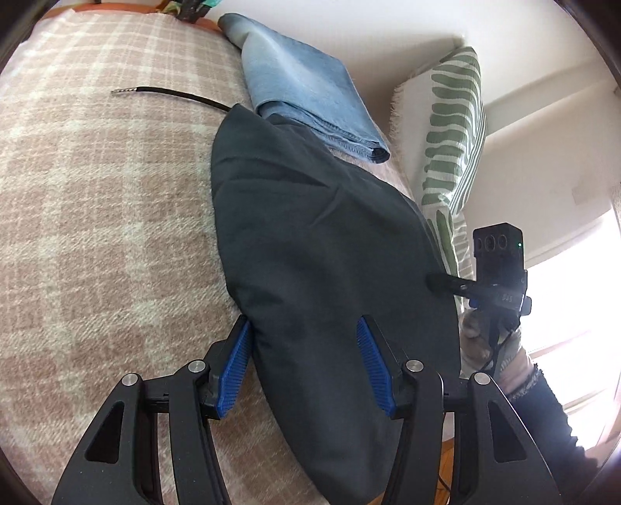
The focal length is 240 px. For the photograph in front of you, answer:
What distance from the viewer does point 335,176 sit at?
16.9 centimetres

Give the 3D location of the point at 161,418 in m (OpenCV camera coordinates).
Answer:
(-0.062, 0.071, 0.070)

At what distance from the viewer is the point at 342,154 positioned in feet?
0.928

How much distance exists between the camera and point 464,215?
1.119 metres

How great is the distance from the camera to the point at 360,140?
275 millimetres

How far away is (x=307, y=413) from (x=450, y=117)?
0.678 meters

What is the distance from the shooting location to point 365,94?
22.39 inches

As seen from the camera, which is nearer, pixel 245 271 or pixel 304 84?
pixel 245 271

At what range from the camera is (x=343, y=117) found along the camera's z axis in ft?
0.878

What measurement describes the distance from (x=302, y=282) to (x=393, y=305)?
80 mm

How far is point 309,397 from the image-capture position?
0.346ft

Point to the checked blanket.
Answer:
[97,202]

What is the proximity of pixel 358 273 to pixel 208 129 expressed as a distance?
151mm

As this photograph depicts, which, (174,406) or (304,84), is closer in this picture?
(174,406)

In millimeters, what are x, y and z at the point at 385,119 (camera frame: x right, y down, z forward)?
(226, -384, 567)

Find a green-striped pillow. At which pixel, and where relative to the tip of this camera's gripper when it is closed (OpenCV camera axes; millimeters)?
(454, 128), offset (384, -361, 327)

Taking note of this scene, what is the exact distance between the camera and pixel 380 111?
585mm

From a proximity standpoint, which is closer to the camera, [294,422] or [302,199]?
[294,422]

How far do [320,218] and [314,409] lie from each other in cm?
11.2

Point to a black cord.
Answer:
(171, 93)
